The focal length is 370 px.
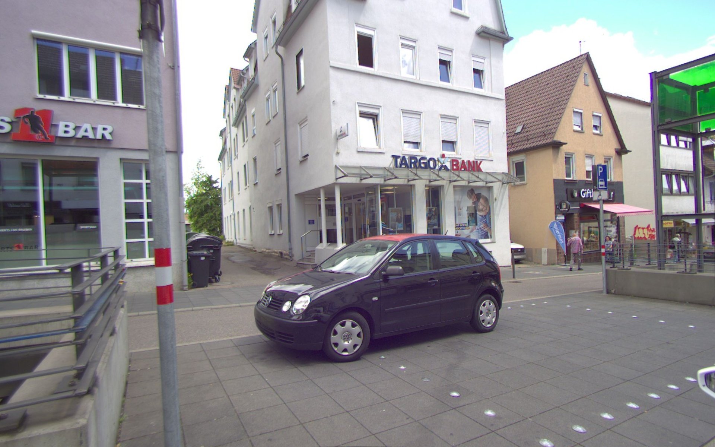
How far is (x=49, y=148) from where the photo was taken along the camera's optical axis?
924cm

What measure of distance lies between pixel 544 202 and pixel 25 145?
21474 millimetres

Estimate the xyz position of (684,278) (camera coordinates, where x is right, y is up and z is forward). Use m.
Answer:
(7.14, -1.10, 8.07)

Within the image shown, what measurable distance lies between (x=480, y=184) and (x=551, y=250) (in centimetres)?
628

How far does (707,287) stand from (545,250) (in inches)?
501

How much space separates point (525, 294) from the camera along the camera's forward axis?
9271mm

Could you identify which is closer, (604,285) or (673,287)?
(673,287)

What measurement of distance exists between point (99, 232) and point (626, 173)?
3161cm

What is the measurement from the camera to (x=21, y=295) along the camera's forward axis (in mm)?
8794

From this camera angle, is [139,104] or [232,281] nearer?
[139,104]

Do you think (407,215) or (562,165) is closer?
(407,215)

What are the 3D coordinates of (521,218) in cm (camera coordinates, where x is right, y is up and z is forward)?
(945, 42, 2142)

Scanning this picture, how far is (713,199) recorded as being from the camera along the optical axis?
31331 millimetres

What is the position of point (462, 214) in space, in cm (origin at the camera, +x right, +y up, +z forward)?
(462, 51, 1657)

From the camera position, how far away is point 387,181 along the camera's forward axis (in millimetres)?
14489

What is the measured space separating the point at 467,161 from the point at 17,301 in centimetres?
1485

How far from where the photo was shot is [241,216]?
2908 cm

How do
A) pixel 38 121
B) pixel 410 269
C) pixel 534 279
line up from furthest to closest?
pixel 534 279
pixel 38 121
pixel 410 269

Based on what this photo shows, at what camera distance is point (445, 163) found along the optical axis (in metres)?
15.9

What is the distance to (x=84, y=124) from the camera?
31.1 feet

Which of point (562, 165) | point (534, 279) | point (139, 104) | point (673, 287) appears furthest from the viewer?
point (562, 165)

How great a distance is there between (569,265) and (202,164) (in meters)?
66.8

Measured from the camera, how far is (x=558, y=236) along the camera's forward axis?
1969cm
